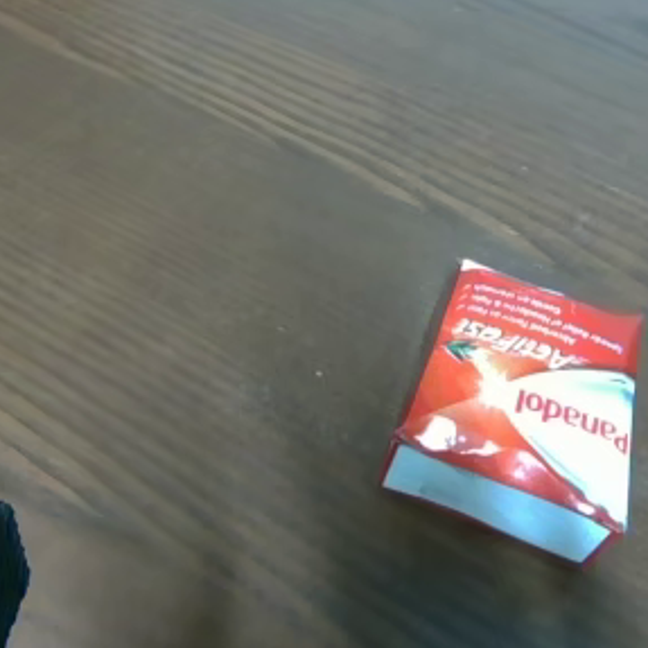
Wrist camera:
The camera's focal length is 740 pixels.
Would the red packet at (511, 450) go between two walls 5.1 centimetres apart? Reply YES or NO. NO.
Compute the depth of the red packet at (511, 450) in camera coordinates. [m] 0.219
